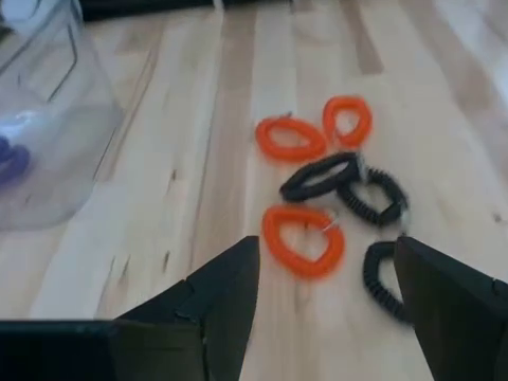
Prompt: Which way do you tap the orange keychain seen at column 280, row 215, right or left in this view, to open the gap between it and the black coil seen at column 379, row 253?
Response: Left.

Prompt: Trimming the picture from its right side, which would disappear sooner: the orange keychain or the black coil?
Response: The black coil.

